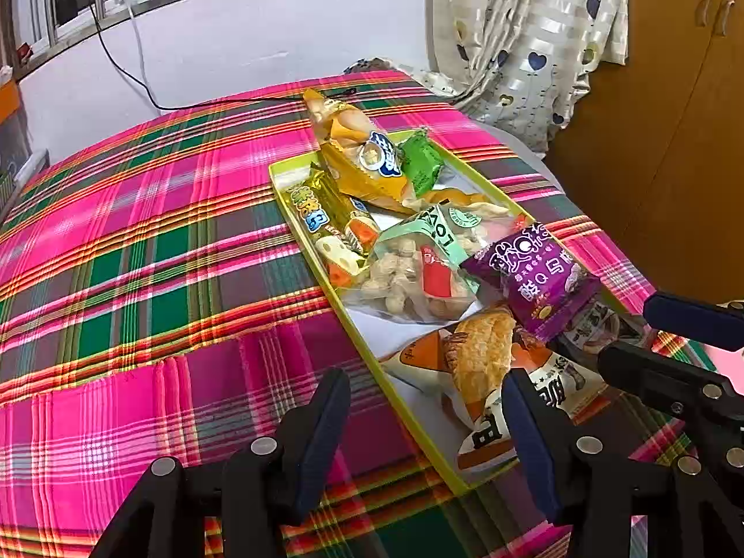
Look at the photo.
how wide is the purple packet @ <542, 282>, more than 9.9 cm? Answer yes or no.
No
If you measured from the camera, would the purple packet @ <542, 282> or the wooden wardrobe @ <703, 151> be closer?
purple packet
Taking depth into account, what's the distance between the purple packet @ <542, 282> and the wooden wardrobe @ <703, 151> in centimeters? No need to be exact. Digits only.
80
